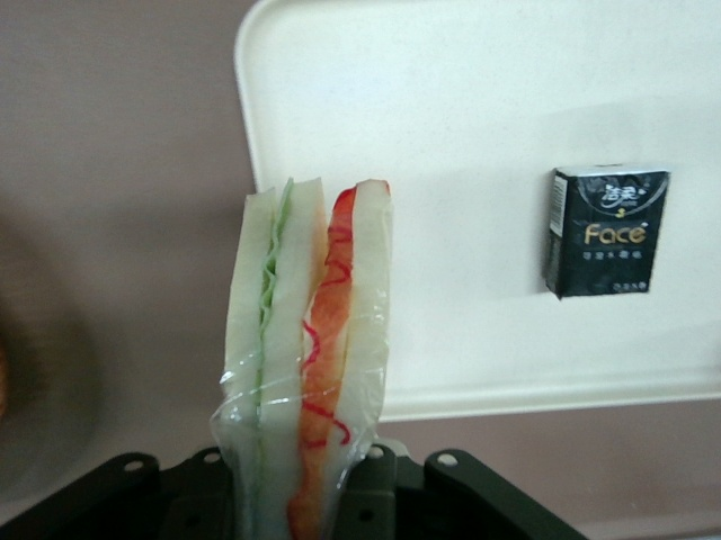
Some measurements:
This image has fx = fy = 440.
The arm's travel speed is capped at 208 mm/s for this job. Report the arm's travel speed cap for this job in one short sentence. The arm's travel speed is capped at 208 mm/s.
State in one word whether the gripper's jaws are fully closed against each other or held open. Open
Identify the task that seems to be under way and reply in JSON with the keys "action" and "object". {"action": "holding or moving with the gripper", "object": "wrapped sandwich"}
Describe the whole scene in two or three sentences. A black gripper at the bottom of the view holds a sandwich in clear plastic wrap, with green and red-orange fillings between white layers. Behind it, a white tray with rounded corners rests on a grayish-brown surface. A small black package with the word "Face" in gold lettering lies on the tray.
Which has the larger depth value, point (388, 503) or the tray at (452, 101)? tray at (452, 101)
